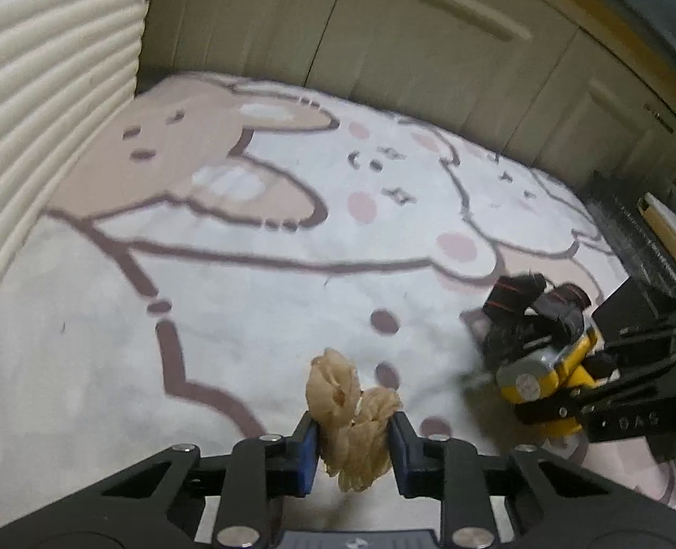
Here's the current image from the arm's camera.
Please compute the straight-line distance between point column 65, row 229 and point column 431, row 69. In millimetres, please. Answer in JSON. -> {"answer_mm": 485}
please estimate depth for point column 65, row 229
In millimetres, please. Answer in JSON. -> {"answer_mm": 212}
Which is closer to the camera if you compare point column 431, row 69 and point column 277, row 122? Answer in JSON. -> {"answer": "point column 277, row 122"}
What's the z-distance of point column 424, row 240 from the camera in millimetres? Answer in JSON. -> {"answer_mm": 327}
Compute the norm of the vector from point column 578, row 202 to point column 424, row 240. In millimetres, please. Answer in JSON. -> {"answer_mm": 446}
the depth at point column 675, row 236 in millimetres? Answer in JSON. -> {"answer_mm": 453}
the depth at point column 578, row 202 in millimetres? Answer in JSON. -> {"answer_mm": 594}
